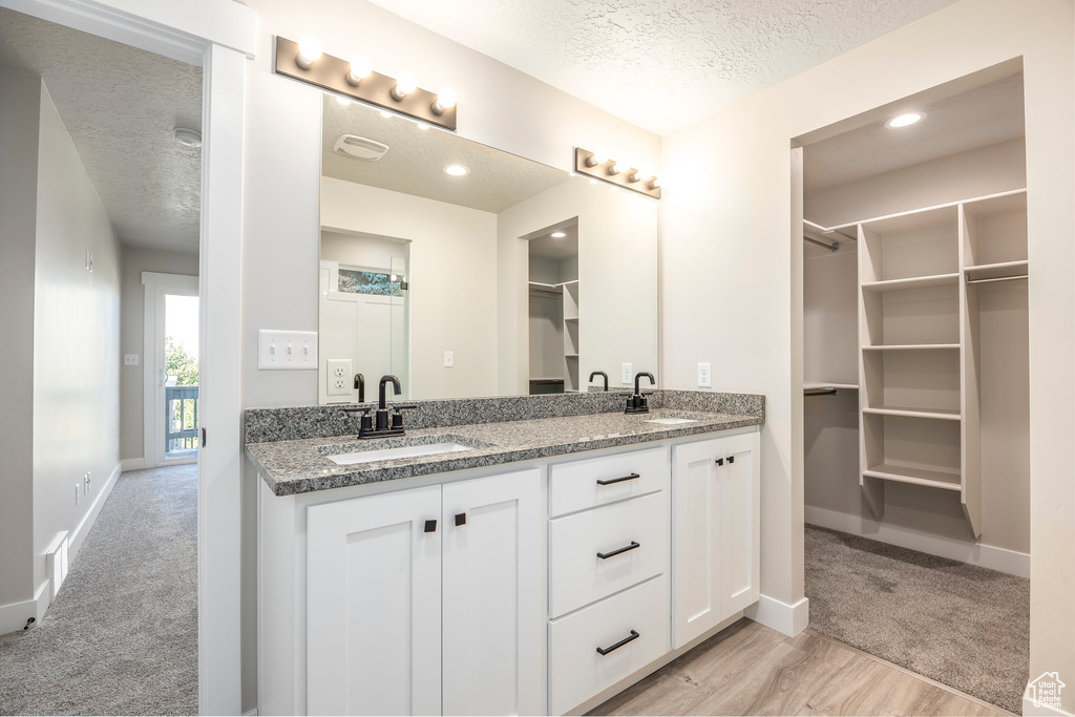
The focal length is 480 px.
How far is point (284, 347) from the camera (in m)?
1.522
